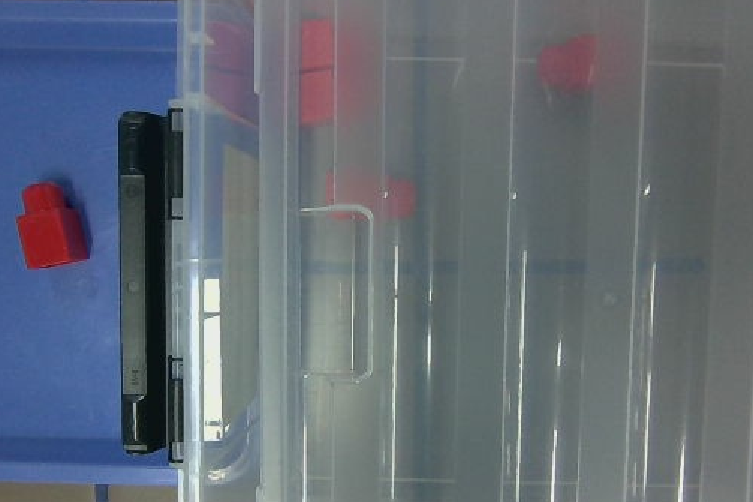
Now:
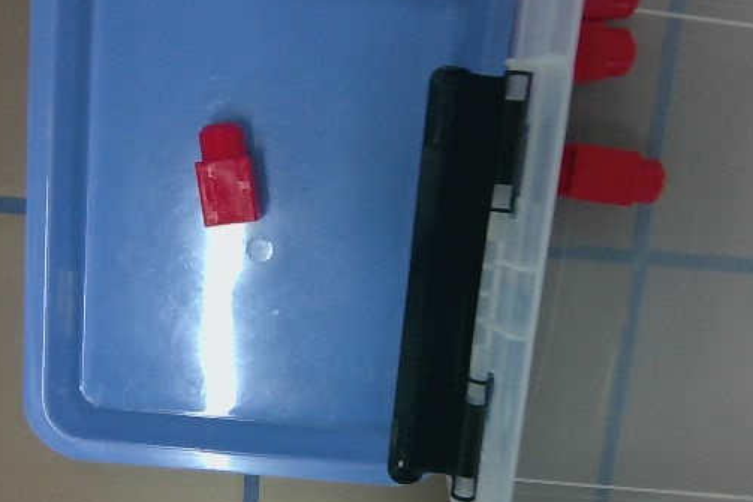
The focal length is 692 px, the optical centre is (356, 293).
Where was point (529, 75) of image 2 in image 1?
[181, 111]
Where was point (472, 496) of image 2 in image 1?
[182, 458]
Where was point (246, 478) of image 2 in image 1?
[96, 489]
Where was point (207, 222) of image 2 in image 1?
[29, 265]
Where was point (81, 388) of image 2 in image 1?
out of view
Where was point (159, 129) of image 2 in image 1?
out of view
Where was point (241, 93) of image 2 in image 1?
[62, 158]
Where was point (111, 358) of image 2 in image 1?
out of view
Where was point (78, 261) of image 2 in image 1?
out of view
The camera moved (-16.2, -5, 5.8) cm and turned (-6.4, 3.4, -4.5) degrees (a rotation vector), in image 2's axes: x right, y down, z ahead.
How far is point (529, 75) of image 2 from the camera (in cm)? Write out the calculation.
In image 1: (181, 111)
Lens distortion: small
Corrected for the turn = (181, 111) rotated by (6.4, -3.4, 4.5) degrees = (148, 6)
Parallax in x = 148 - 529 = -381 px
Pixels from centre = 148 - 356 = -208 px
Depth = (focal length * move right - pixels from centre * move ahead) / parallax = (692 * (-16.2) - (-208) * 5.8) / (-381) = (-11210.4 - (-1206.4)) / (-381) = -10004 / (-381) = 26.3 cm
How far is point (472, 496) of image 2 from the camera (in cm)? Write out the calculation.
In image 1: (182, 458)
Lens distortion: small
Corrected for the turn = (182, 458) rotated by (6.4, -3.4, 4.5) degrees = (132, 365)
Parallax in x = 132 - 472 = -340 px
Pixels from centre = 132 - 356 = -224 px
Depth = (focal length * move right - pixels from centre * move ahead) / parallax = (692 * (-16.2) - (-224) * 5.8) / (-340) = (-11210.4 - (-1299.2)) / (-340) = -9911.2 / (-340) = 29.2 cm
